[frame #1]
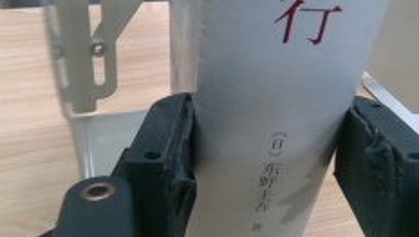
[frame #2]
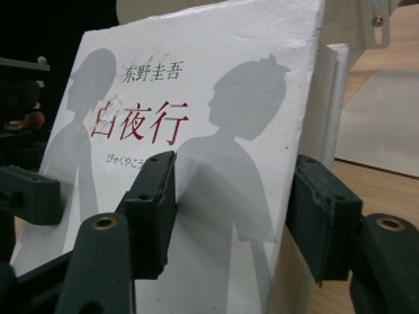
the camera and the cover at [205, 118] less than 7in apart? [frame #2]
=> yep
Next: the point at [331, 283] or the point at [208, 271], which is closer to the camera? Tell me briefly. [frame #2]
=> It's the point at [208, 271].
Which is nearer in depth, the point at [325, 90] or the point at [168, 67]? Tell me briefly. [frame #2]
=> The point at [325, 90] is closer.
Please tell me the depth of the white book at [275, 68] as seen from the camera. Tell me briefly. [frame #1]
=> Looks like 2.9in.
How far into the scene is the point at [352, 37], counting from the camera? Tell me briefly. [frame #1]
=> Looks like 2.9in.
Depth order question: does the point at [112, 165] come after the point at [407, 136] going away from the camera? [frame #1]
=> yep
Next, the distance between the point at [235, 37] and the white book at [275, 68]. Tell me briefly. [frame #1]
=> 0.4in
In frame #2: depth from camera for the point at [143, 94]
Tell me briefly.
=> Its depth is about 5.4in.
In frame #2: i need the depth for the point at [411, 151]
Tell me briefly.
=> The point at [411, 151] sits about 7.9in away.
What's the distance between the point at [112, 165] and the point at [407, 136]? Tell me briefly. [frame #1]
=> That's roughly 7.0in.
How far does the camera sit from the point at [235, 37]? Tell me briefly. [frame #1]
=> Maybe 2.9in.
